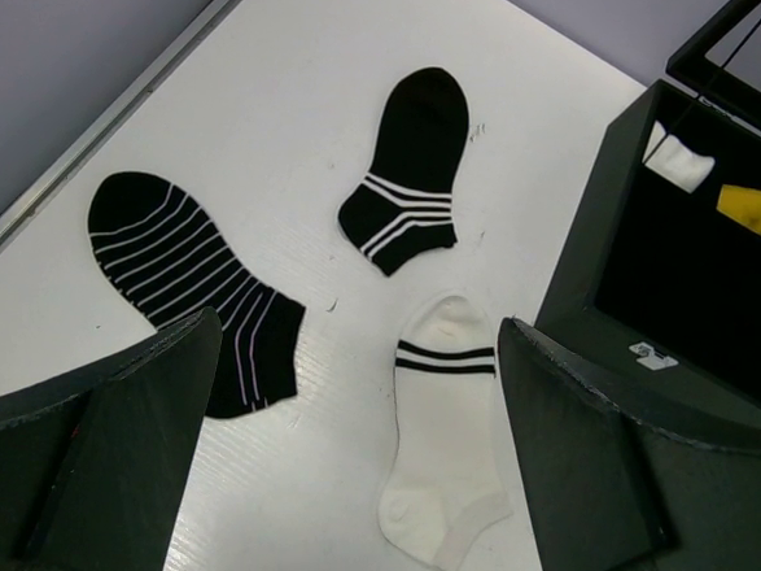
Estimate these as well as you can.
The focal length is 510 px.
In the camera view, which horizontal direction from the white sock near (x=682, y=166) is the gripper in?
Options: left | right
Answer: left
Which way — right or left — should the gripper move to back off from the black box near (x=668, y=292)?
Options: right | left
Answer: left
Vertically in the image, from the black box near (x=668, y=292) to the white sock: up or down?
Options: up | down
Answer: up
